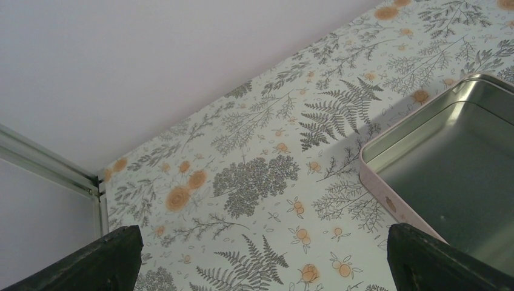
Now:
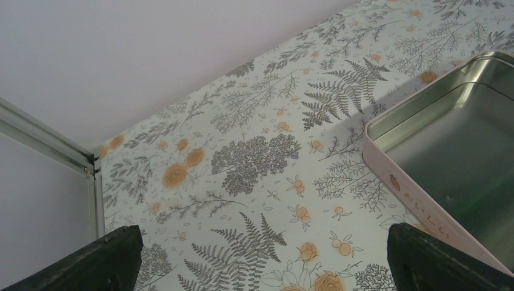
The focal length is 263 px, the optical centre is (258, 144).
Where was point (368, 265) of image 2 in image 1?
[368, 286]
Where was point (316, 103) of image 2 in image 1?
[313, 123]
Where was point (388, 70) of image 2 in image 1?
[381, 89]
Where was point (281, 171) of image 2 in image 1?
[281, 192]
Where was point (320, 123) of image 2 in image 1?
[318, 144]
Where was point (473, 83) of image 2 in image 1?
[463, 102]
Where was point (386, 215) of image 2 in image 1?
[383, 235]
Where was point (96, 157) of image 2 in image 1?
[100, 180]
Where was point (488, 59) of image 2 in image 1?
[476, 80]
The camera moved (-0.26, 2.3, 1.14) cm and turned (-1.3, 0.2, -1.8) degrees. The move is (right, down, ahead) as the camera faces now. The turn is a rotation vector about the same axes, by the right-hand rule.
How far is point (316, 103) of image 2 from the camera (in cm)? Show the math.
Same point in image 1: (313, 123)
Lens distortion: small
Without the rotation = (313, 123) rotated by (1.3, -0.2, 1.8) degrees = (313, 119)
Shift in y = 119 - 103 = 16 px
Pixels from centre = 119 - 144 = -25 px
Depth = (focal length · move down - pixels from centre · move ahead) / shift = (263 · 2.3 - (-25) · 1.14) / 16 = (604.9 - (-28.5)) / 16 = 633.4 / 16 = 39.6 cm
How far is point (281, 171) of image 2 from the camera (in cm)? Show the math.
Same point in image 1: (281, 192)
Lens distortion: small
Without the rotation = (281, 192) rotated by (1.3, -0.2, 1.8) degrees = (279, 187)
Shift in y = 187 - 171 = 16 px
Pixels from centre = 187 - 144 = 43 px
Depth = (focal length · move down - pixels from centre · move ahead) / shift = (263 · 2.3 - 43 · 1.14) / 16 = (604.9 - 49.02) / 16 = 555.88 / 16 = 34.7 cm
